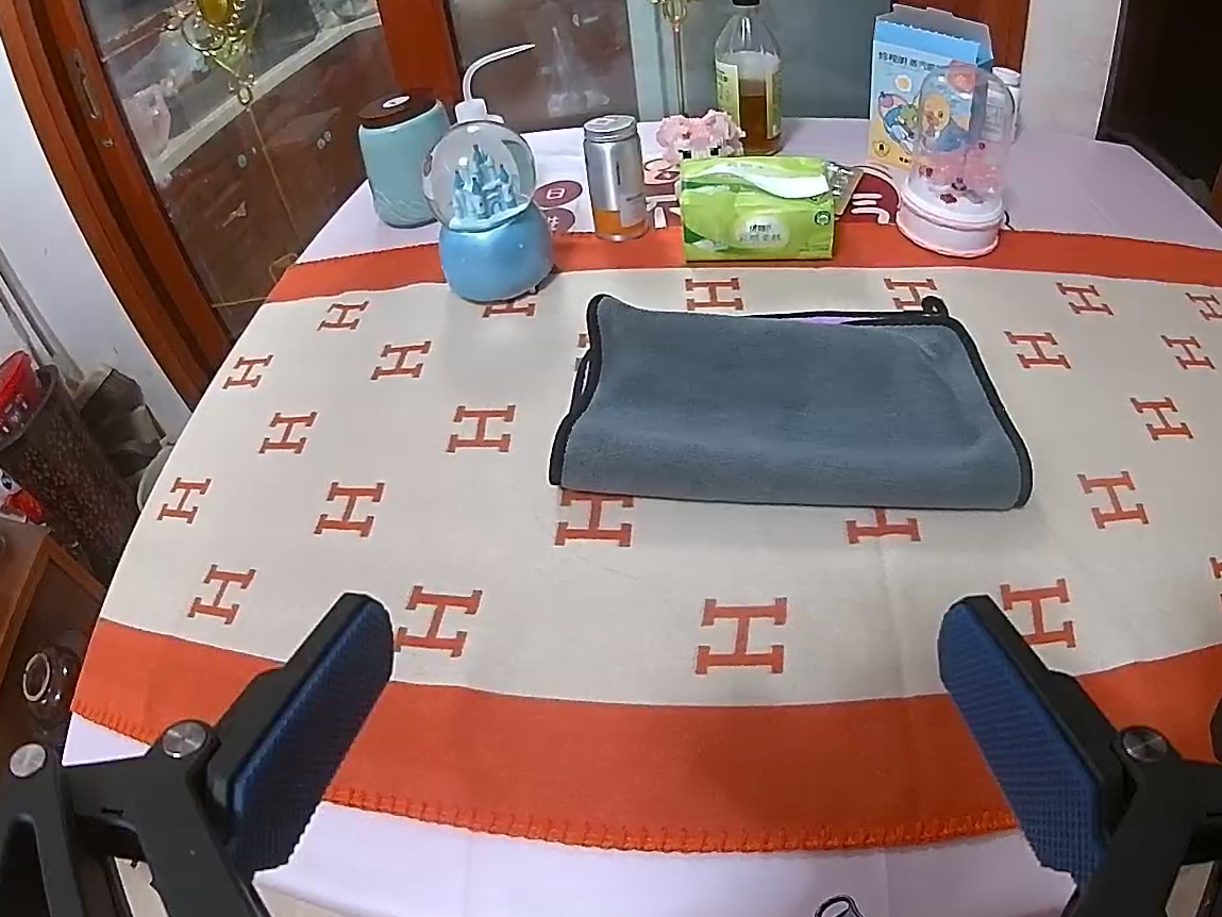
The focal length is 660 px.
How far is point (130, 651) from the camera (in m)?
0.332
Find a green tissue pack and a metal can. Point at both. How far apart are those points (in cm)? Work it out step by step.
Green tissue pack: at (742, 205), depth ≈ 53.0 cm
Metal can: at (612, 138), depth ≈ 54.5 cm
Gap in the image plane ≈ 13.2 cm
Depth gap = 54.5 - 53.0 = 1.5 cm
Distance = sqrt(gap in the image plane^2 + depth gap^2) = sqrt(13.2^2 + 1.5^2) = 13.3 cm
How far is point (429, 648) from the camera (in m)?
0.340
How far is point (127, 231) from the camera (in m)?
0.947
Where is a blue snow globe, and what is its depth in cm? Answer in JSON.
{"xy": [482, 177], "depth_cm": 50.1}
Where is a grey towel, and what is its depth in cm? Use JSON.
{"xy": [695, 407], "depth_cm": 43.6}
